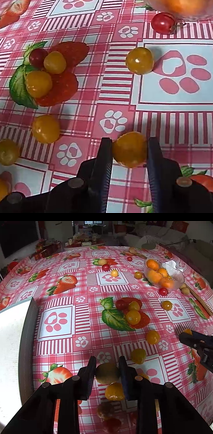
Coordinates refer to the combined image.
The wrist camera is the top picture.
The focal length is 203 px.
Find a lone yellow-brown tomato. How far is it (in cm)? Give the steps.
Position in the image: (140, 61)
Edges: (132, 49), (147, 73)
Span in the image = √((147 − 132)² + (73 − 49)²) = 28 px
True span ≈ 2.2 cm
Distance = focal length × true span / span in the image = 203 × 2.2 / 28 = 16.0 cm
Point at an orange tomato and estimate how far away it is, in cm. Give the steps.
Position in the image: (129, 148)
Edges: (129, 132), (130, 168)
Span in the image = √((130 − 129)² + (168 − 132)²) = 36 px
True span ≈ 2.1 cm
Distance = focal length × true span / span in the image = 203 × 2.1 / 36 = 11.8 cm
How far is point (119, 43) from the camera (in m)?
0.187
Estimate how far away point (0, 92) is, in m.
0.183
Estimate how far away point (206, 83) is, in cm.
15.0
